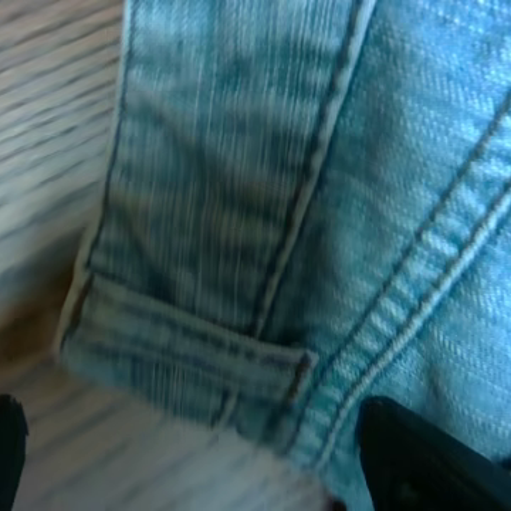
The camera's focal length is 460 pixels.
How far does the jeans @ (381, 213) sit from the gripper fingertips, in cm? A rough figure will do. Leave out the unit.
7
